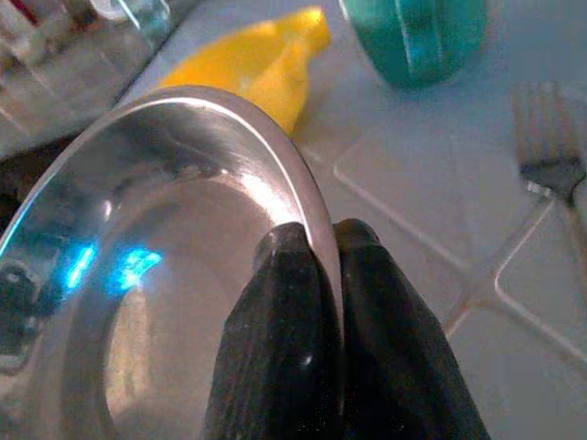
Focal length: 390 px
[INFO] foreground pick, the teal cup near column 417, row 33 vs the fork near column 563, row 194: fork
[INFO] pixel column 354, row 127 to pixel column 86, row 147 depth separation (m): 0.082
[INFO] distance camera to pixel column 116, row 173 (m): 0.153
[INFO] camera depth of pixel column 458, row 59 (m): 0.188
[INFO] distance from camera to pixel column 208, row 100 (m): 0.111
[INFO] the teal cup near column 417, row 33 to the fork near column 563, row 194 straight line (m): 0.098
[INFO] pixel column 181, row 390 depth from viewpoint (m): 0.129
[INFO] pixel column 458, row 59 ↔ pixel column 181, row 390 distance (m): 0.190
